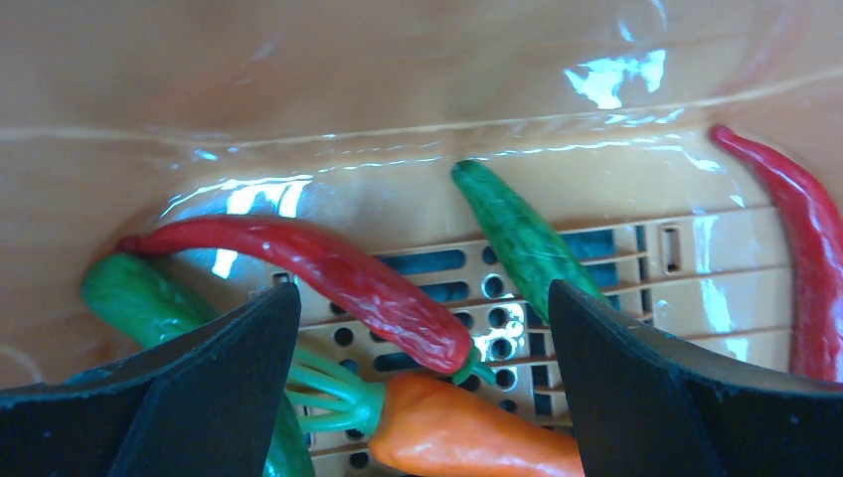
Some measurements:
Measure how far the cucumber at <531, 248> is from the gripper's fingertips.
Estimated at 5.9 cm.

Which side would I find the red chilli at <806, 206> on relative to my fingers, left or right?
Right, no doubt.

